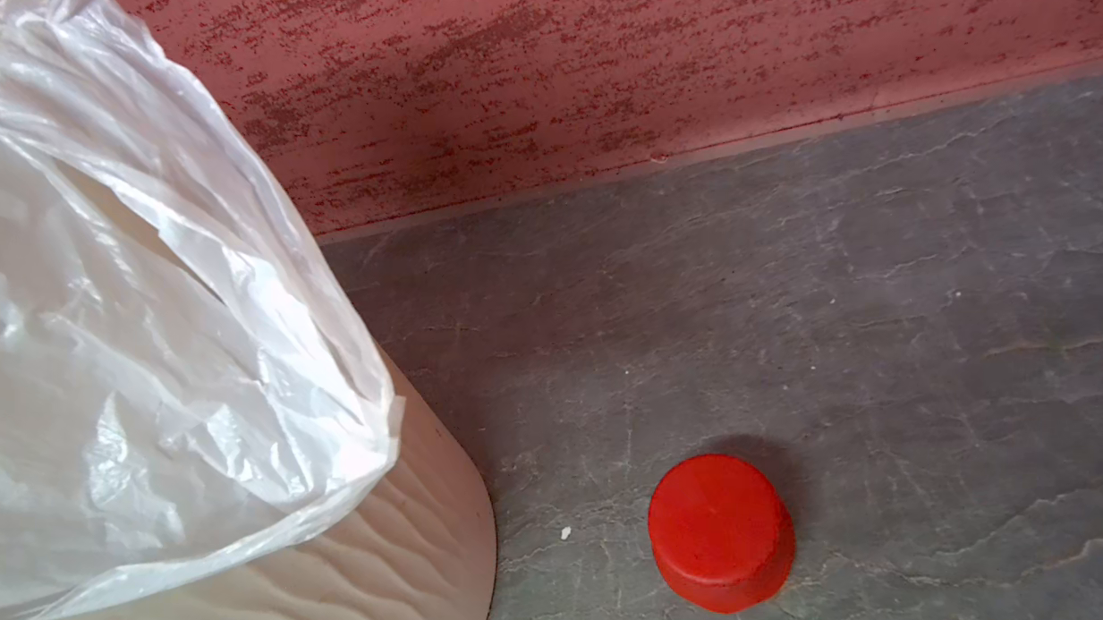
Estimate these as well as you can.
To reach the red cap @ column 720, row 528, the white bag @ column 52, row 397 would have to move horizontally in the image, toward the right.
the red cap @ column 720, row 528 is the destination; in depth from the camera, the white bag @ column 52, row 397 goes farther
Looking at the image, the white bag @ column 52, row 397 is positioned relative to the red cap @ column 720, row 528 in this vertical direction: up.
